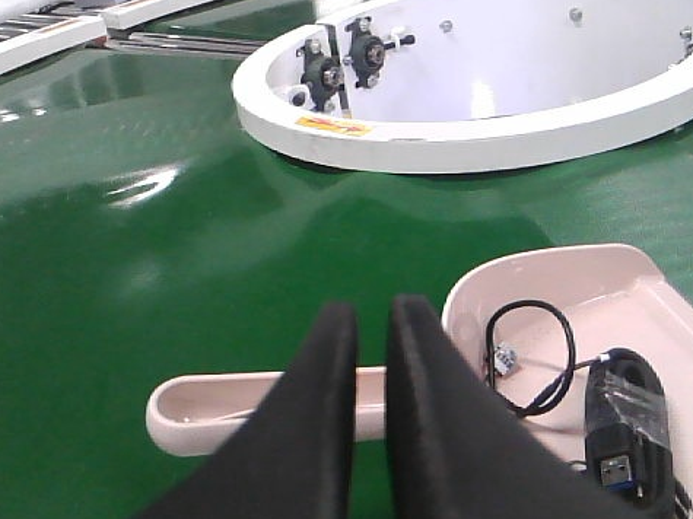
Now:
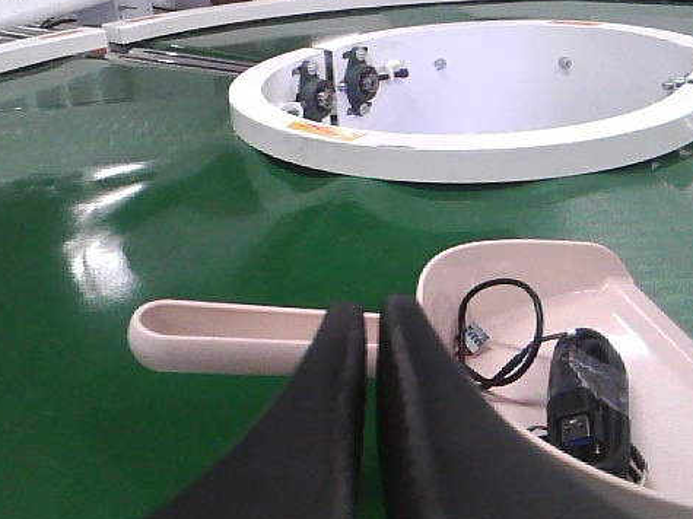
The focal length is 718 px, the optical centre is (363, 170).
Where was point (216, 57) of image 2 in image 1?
[218, 37]
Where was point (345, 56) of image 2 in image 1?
[348, 28]
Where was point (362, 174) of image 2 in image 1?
[375, 169]
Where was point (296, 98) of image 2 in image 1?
[302, 80]
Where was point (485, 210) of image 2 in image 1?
[504, 201]
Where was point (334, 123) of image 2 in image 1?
[343, 102]
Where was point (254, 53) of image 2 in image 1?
[256, 28]
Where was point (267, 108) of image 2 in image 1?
[273, 102]
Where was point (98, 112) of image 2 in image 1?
[103, 113]
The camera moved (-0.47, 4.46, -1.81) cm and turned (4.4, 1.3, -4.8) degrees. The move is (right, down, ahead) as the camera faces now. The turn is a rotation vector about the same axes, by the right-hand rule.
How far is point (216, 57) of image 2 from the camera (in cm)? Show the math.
In image 1: (218, 37)
Lens distortion: small
Without the rotation = (218, 37) rotated by (-4.4, -1.3, 4.8) degrees = (212, 81)
Disparity in y = 81 − 57 = 24 px
Pixels from centre = 81 − 170 = -89 px
Depth = (focal length × move down − pixels from centre × move ahead) / disparity = (718 × 4.46 − (-89) × (-1.81)) / 24 = (3202.28 − 161.09) / 24 = 3041.19 / 24 = 126.7 cm
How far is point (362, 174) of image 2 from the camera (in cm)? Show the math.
In image 1: (375, 169)
Lens distortion: small
Without the rotation = (375, 169) rotated by (-4.4, -1.3, 4.8) degrees = (356, 225)
Disparity in y = 225 − 174 = 51 px
Pixels from centre = 225 − 170 = 55 px
Depth = (focal length × move down − pixels from centre × move ahead) / disparity = (718 × 4.46 − 55 × (-1.81)) / 51 = (3202.28 − (-99.55)) / 51 = 3301.83 / 51 = 64.7 cm
